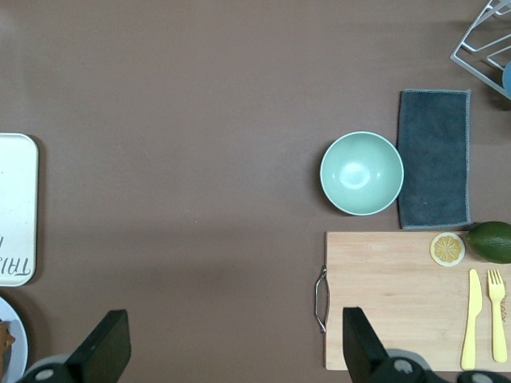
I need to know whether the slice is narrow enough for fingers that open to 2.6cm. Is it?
Nope.

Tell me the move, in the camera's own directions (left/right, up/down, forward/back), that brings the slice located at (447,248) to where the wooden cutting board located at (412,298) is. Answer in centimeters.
Left 6.0cm; down 8.5cm; forward 0.1cm.

